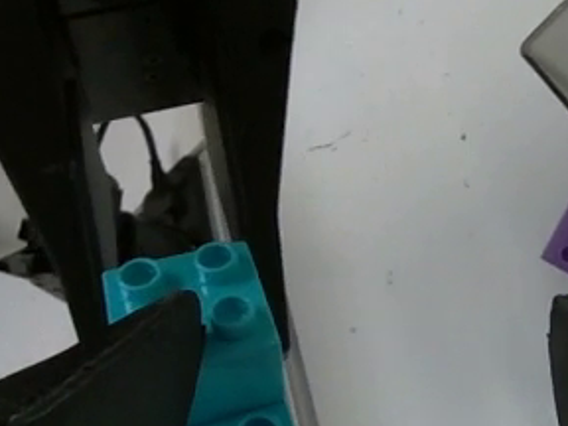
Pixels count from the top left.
[request] Tell me the distance from the camera to pixel (391, 144). Give it in inches. Reply in plain English.
[reply] The distance from the camera to pixel (391, 144) is 19.5 inches.
[request] Tell me the distance from the camera to pixel (462, 91). Give it in inches. Reply in plain English.
[reply] The distance from the camera to pixel (462, 91) is 18.2 inches.
[request] Tell me the distance from the camera to pixel (225, 10). Give it in inches. Reply in plain English.
[reply] The distance from the camera to pixel (225, 10) is 6.4 inches.
[request] Tell me the distance from the camera to pixel (419, 133). Give it in inches. Reply in plain English.
[reply] The distance from the camera to pixel (419, 133) is 18.9 inches.
[request] Tell me the distance from the camera to pixel (263, 269). Give it in inches. Reply in plain English.
[reply] The distance from the camera to pixel (263, 269) is 7.4 inches.
[request] Tell me the distance from the camera to pixel (381, 338). Give it in inches. Reply in plain English.
[reply] The distance from the camera to pixel (381, 338) is 17.9 inches.
[request] What is the distance between the camera and pixel (501, 164) in inches? Reply in plain English.
[reply] Pixel (501, 164) is at a depth of 16.6 inches.
